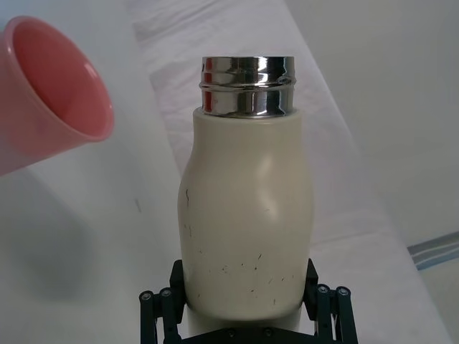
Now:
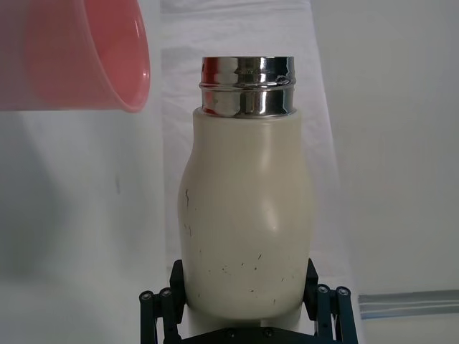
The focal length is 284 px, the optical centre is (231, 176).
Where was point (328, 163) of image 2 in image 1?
[336, 124]
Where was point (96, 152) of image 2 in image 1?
[108, 182]
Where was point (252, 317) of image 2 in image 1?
moved
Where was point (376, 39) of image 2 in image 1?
out of view
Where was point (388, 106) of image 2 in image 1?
[387, 47]
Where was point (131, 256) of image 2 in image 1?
[169, 263]
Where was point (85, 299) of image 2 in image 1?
[133, 306]
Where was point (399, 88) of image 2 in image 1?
[393, 25]
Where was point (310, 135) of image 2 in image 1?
[310, 104]
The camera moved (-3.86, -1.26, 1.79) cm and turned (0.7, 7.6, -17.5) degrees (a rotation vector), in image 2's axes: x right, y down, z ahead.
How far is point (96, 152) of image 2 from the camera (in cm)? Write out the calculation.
In image 1: (108, 182)
Lens distortion: small
Corrected for the turn = (108, 182) rotated by (-0.7, -7.6, 17.5) degrees = (65, 140)
Disparity in x = 65 - 96 = -31 px
Pixels from centre = 65 - 231 = -166 px
Depth = (focal length * move right - pixels from centre * move ahead) / disparity = (284 * (-3.86) - (-166) * 1.79) / (-31) = (-1096.24 - (-297.14)) / (-31) = -799.1 / (-31) = 25.8 cm
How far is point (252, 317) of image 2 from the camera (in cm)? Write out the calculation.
In image 1: it moved, so can't triangulate
Estimated depth ~ 13.5 cm
